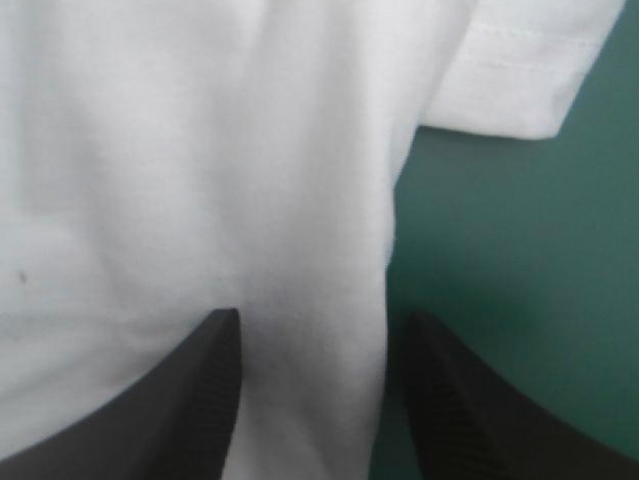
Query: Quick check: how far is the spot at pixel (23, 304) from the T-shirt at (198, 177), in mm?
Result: 52
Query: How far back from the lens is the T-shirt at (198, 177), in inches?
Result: 4.7
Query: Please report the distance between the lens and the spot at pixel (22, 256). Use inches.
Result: 4.7
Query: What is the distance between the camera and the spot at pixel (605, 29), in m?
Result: 0.113
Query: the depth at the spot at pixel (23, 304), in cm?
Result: 12.3
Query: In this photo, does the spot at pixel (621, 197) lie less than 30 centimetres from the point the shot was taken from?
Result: Yes.
